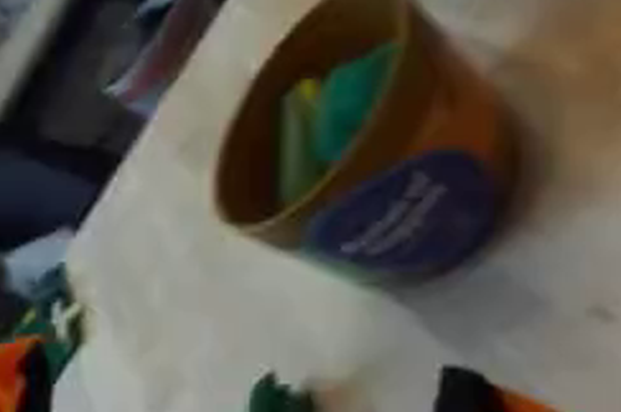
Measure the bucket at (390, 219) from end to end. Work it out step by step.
Physical span ≈ 11.8 cm
Edges: (318, 261), (435, 27)
Span in the image = √((435 - 318)² + (261 - 27)²) = 262 px
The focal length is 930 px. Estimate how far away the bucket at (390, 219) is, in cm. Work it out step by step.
Distance from the camera = focal length · physical span / span in the image = 930 · 11.8 / 262 = 41.9 cm
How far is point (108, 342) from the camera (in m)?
0.778
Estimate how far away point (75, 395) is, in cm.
78.6
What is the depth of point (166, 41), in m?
0.976
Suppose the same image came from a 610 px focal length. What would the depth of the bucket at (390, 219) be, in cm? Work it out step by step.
Distance from the camera = focal length · physical span / span in the image = 610 · 11.8 / 262 = 27.5 cm
